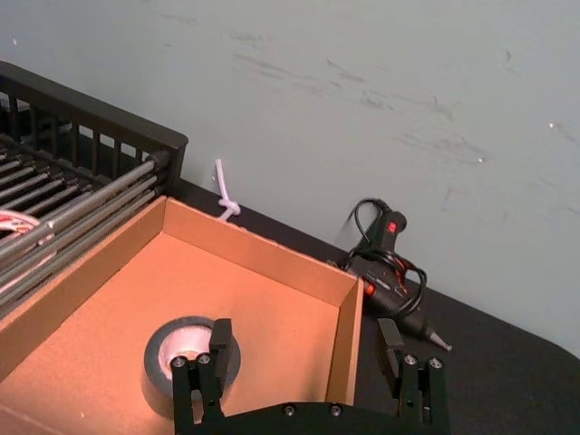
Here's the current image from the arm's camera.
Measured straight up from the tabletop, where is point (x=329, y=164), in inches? 3.4
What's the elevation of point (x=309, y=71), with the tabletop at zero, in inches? 6.6
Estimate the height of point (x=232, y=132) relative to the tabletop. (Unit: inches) 3.0
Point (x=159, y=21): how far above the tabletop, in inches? 6.2
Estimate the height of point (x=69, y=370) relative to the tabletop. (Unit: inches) 0.0
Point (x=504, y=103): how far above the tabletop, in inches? 8.0
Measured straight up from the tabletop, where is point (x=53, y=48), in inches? 3.3
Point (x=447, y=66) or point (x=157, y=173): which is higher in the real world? point (x=447, y=66)
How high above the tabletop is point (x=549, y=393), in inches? 0.0
